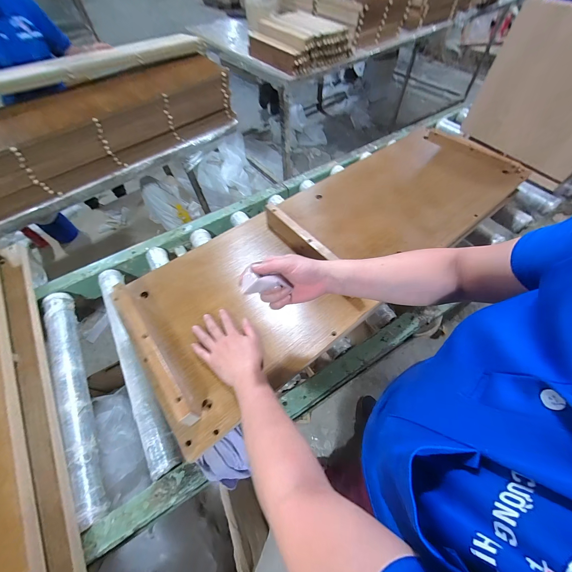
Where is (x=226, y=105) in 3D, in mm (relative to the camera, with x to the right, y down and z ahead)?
(-272, -819, 1138)

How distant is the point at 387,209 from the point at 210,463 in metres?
0.742

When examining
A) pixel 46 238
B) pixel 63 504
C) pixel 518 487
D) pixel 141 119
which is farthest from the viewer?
pixel 46 238

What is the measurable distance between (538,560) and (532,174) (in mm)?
1101

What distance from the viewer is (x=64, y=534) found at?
0.432 meters

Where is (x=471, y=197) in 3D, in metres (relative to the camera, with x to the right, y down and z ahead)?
(0.534, -0.256, 0.724)

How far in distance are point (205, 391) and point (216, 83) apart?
1201 millimetres

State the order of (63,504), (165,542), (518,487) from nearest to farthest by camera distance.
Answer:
(518,487)
(63,504)
(165,542)

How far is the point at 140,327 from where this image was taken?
469 millimetres

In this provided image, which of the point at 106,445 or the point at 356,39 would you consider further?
the point at 356,39

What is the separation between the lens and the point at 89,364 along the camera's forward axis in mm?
1274

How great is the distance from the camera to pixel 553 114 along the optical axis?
750 mm

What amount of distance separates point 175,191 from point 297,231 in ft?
4.003

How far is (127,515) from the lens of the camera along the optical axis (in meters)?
0.465

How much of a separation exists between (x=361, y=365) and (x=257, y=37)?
5.310 ft

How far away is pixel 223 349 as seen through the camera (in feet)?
1.525

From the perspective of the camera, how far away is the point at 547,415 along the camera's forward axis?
0.150m

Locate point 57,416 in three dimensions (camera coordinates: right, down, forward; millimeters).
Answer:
(-496, 285, 546)

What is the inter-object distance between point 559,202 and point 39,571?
1.504m

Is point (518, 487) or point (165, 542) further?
point (165, 542)

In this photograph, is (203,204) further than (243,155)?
No

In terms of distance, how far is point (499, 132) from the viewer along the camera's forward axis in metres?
0.847

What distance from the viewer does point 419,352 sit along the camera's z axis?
1.311 m
